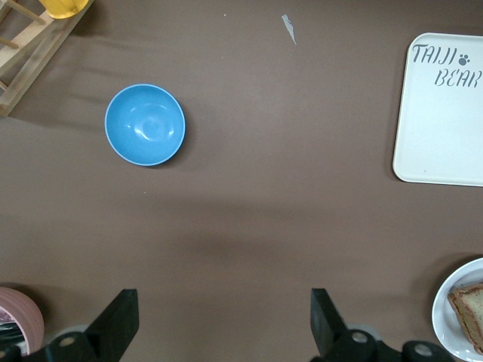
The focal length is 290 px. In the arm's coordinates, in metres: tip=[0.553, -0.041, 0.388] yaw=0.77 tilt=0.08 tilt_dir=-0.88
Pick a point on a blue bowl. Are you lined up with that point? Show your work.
Blue bowl: at (145, 117)
Where the gripper would land: (239, 182)
Gap right in the picture ≈ -0.166 m
Gap up in the picture ≈ 0.122 m
Picture right, in the arm's axes = (cos(yaw), sin(yaw)) = (cos(0.77), sin(0.77)) = (0.718, 0.696)
Picture up, in the arm's axes = (-sin(yaw), cos(yaw)) = (-0.696, 0.718)
Move = gap right × picture right + gap up × picture up = -0.166 × (0.718, 0.696) + 0.122 × (-0.696, 0.718) = (-0.204, -0.028) m
New position = tip + move = (0.553, -0.041) + (-0.204, -0.028) = (0.349, -0.069) m
Distance to move = √((-0.204)² + (-0.028)²) = 0.206 m
Lined up (within 0.02 m)? 0.206 ≥ 0.02, so no
